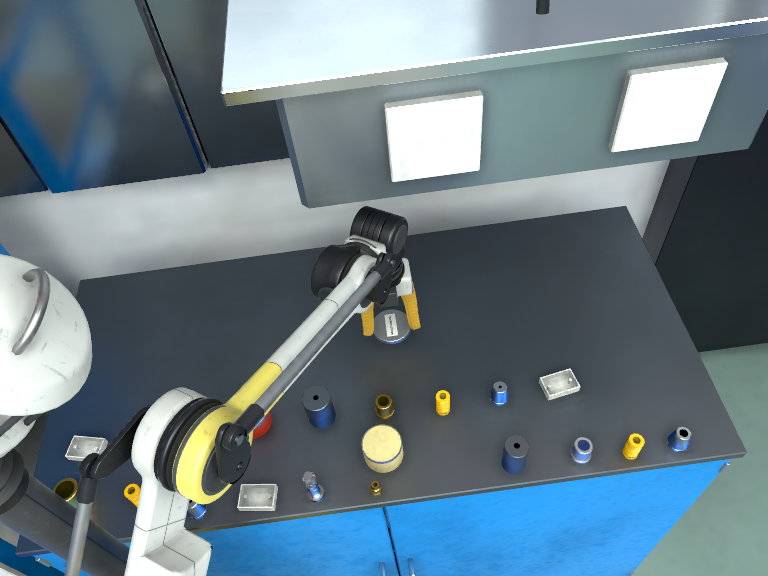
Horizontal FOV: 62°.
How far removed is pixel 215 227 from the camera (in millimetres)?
1595

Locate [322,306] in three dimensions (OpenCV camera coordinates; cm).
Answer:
(-8.1, 2.4, 84.3)

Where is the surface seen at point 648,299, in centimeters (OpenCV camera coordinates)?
(52.1, 2.3, 125.7)

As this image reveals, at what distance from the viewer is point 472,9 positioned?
762 mm

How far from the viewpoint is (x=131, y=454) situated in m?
0.698

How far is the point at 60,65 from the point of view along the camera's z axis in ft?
3.842

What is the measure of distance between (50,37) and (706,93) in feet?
3.494

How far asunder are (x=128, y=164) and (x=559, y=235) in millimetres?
936

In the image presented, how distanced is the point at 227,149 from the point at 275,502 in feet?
2.436

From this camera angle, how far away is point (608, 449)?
3.535 feet

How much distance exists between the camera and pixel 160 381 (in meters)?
1.231

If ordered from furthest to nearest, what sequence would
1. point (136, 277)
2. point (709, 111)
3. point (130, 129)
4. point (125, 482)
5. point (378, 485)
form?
point (136, 277) > point (130, 129) > point (125, 482) > point (378, 485) > point (709, 111)

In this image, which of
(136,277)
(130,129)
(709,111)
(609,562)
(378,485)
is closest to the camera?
(709,111)

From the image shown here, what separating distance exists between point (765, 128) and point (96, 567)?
151.7 cm

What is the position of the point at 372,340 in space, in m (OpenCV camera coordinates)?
(-0.023, 0.103, 1.250)

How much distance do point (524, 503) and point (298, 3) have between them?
895 mm

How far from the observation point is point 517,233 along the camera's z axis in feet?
4.561

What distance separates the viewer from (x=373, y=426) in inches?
42.86

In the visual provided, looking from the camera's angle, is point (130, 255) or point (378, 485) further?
point (130, 255)

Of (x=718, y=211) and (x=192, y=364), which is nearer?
(x=192, y=364)

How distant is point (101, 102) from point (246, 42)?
622 mm

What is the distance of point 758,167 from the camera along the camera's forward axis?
58.99 inches

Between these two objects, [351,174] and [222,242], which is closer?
[351,174]
